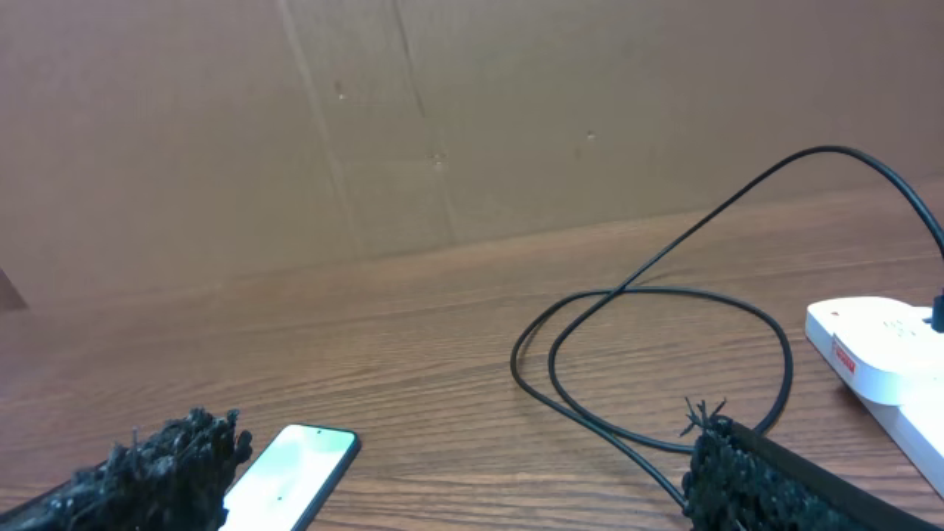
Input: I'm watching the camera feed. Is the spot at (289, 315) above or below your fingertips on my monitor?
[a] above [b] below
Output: a
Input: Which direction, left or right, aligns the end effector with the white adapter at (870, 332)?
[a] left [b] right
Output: b
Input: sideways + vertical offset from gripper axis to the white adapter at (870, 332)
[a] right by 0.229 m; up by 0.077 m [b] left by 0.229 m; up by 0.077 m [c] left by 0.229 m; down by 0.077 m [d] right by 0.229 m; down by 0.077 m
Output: d
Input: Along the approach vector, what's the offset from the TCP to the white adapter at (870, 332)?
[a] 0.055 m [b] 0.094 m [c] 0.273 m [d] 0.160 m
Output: d
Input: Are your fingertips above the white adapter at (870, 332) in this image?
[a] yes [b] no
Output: b
